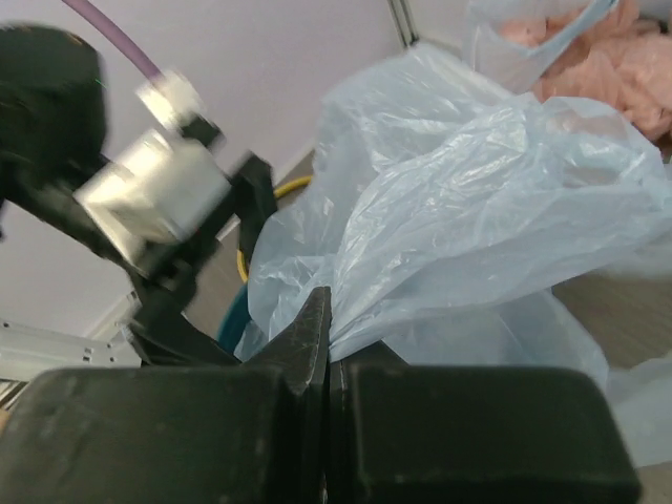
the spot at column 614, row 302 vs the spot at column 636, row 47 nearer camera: spot at column 636, row 47
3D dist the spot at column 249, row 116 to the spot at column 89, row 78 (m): 0.61
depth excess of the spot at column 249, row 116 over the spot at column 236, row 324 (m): 0.44
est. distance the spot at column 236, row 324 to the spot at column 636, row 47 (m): 0.47
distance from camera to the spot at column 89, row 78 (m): 0.20
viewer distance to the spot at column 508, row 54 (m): 0.35
